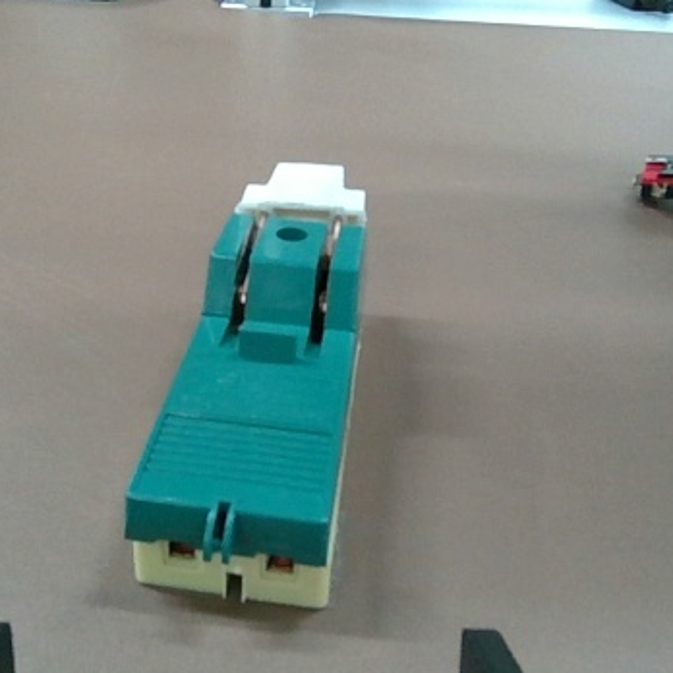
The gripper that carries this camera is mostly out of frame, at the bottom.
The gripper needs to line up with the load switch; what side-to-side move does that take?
0.3 cm to the right

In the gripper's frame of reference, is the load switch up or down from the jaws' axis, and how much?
5.6 cm up

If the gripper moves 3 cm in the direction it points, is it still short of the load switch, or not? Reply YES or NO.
NO

